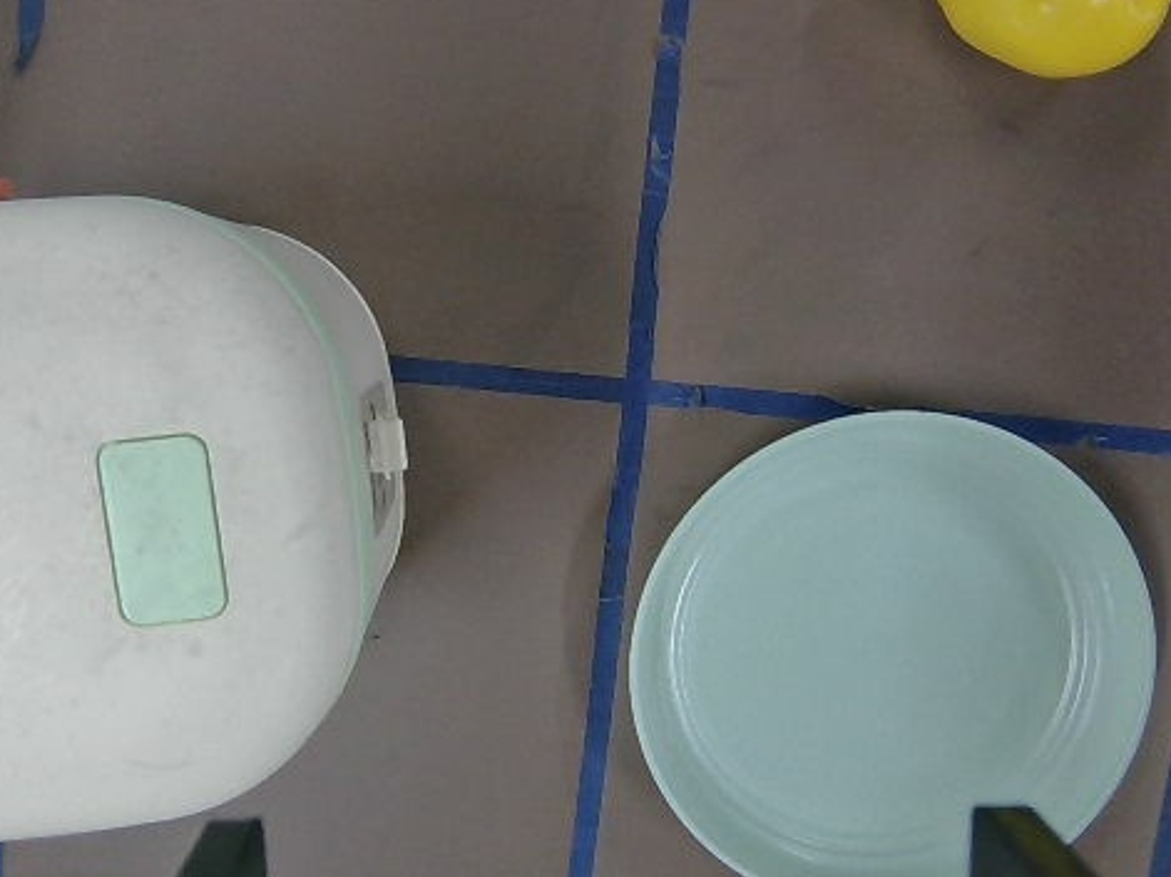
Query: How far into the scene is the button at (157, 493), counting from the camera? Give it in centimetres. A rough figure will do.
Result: 27 centimetres
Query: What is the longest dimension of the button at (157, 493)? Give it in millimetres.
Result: 44 millimetres
